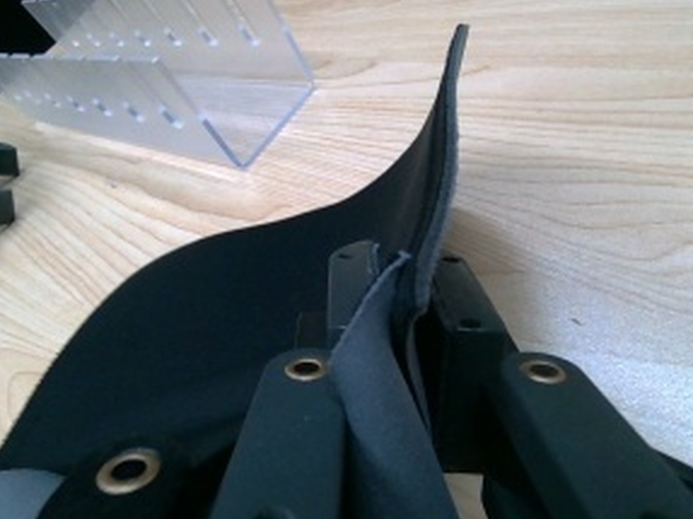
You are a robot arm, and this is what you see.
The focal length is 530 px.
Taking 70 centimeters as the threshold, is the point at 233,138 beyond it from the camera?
nope
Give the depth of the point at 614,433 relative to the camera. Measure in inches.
Roughly 2.4 inches from the viewpoint.
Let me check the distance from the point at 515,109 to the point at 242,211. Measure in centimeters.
Just about 12.6 centimeters.
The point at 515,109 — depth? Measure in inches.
Somewhere near 8.2 inches.
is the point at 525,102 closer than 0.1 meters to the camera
nope
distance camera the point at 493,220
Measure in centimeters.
Estimated at 18.0 centimeters.
